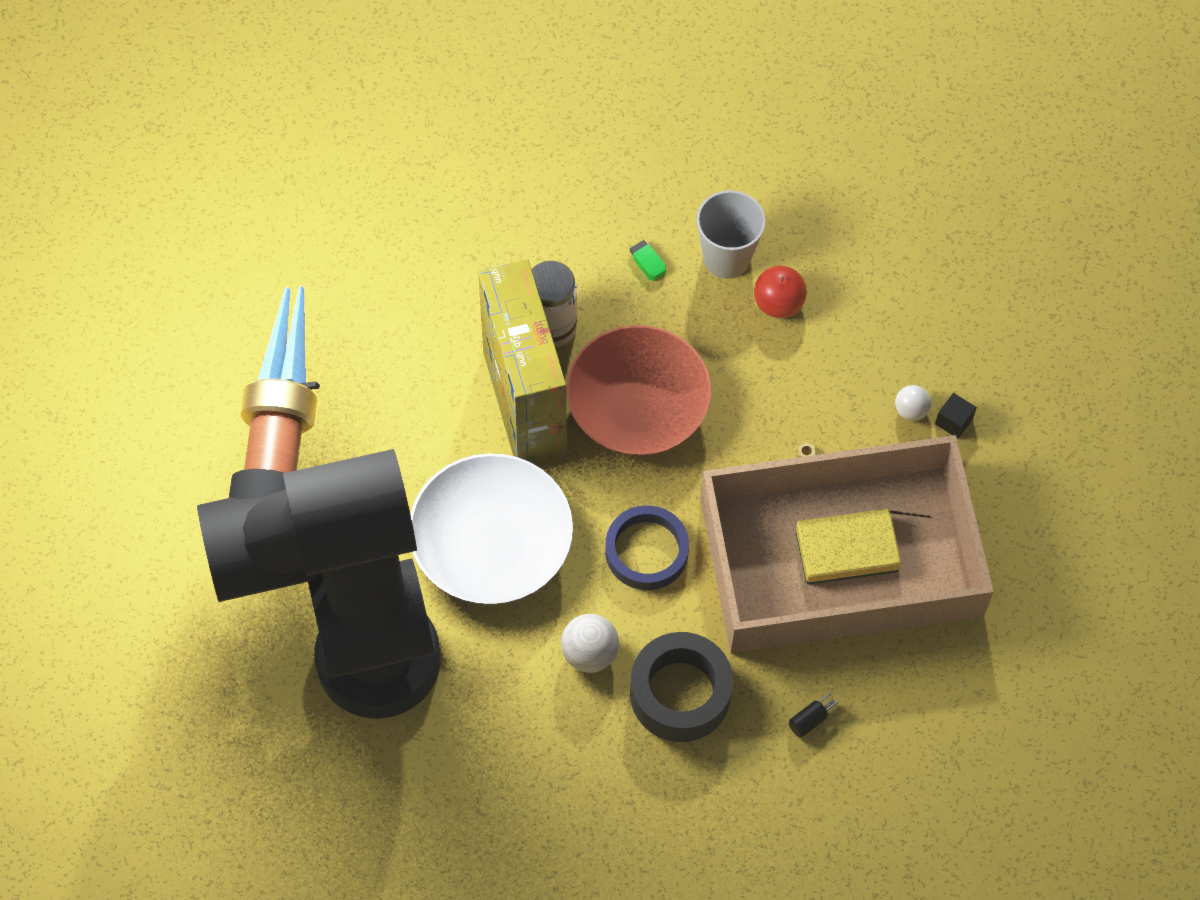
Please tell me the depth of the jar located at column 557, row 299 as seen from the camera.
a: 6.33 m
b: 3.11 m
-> b: 3.11 m
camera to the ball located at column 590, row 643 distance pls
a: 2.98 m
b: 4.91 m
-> a: 2.98 m
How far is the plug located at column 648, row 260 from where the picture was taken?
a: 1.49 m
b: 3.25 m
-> b: 3.25 m
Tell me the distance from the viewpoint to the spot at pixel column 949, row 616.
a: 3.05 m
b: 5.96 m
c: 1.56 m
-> a: 3.05 m
